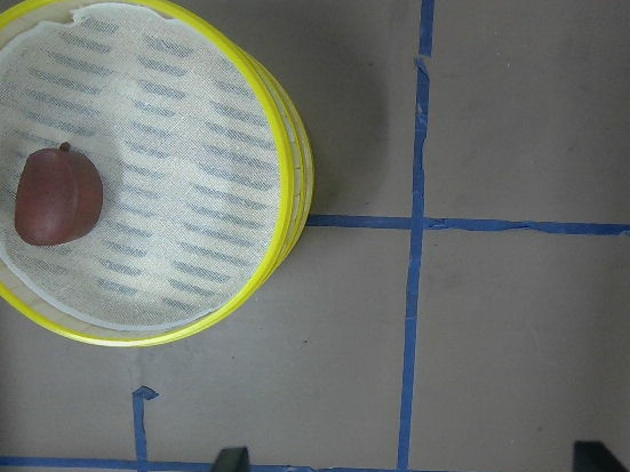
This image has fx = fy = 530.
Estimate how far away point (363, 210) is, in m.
0.448
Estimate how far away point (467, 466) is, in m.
0.499
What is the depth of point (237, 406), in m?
0.488
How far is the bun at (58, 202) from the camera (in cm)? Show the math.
Actual size ~ 6.6 cm
Edge pixels: (56, 245), (62, 144)
Size in the image = sqrt((62 - 56)**2 + (245 - 144)**2) = 101 px
Distance from the camera = focal length * actual size / size in the image = 530 * 6.6 / 101 = 34.6 cm
